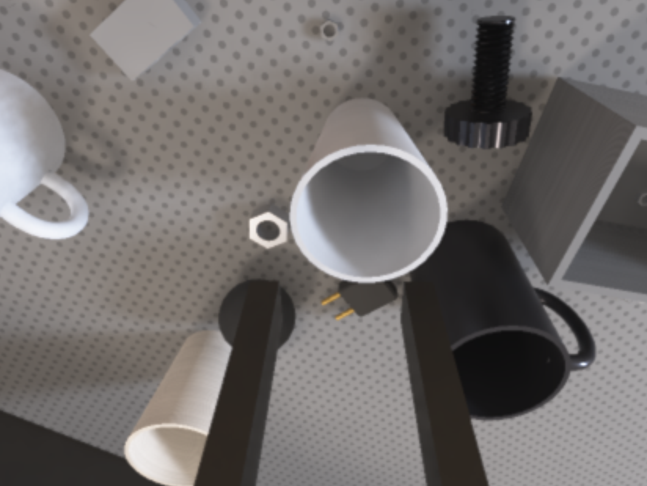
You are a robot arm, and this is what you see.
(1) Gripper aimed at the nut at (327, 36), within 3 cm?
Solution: No.
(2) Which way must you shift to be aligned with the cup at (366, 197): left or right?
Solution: I'm going with right.
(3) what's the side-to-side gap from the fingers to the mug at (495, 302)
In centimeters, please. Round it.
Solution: 8 cm right or so.
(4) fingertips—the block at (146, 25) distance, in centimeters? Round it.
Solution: I estimate 20 cm.
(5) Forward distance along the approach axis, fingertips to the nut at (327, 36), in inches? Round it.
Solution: Estimated 6 in.
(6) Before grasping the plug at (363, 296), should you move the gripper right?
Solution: Yes.
